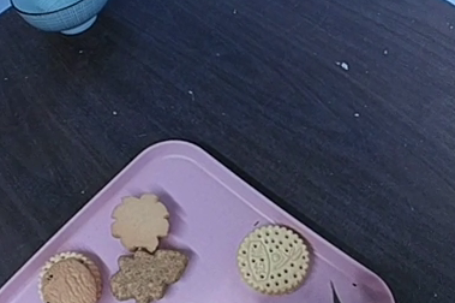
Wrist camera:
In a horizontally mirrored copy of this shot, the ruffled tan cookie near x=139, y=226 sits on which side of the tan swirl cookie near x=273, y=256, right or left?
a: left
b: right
b: right
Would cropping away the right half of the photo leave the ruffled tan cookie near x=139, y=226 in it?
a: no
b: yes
b: yes
